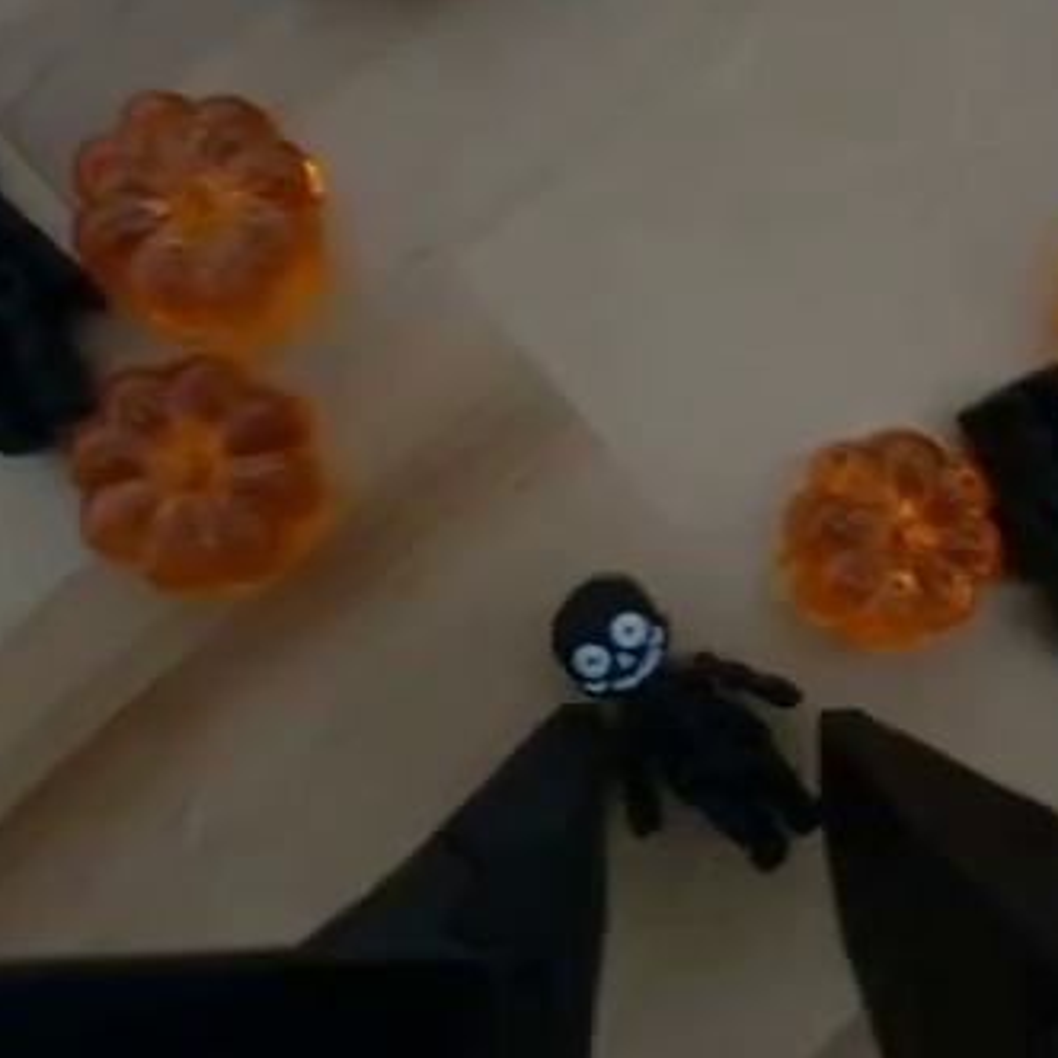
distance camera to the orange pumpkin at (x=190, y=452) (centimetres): 9.9
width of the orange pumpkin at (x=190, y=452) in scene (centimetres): 2.2
